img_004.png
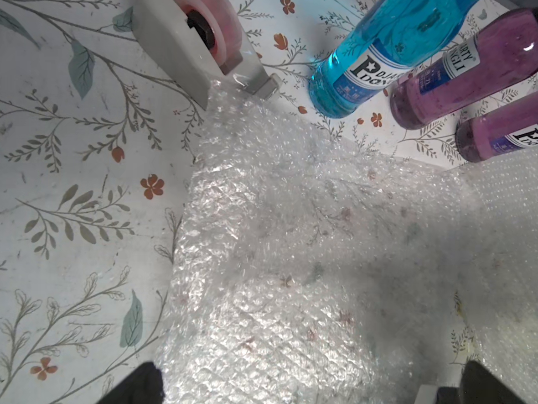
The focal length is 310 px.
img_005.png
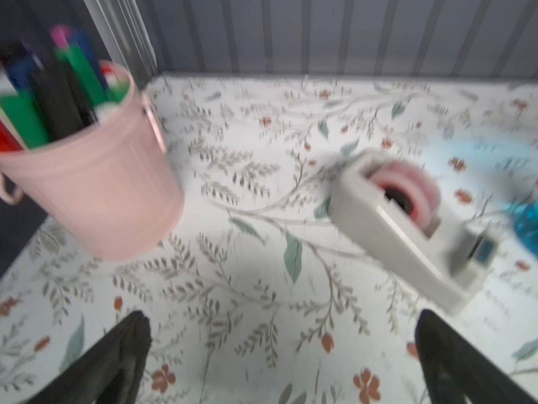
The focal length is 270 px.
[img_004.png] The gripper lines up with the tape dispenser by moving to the left.
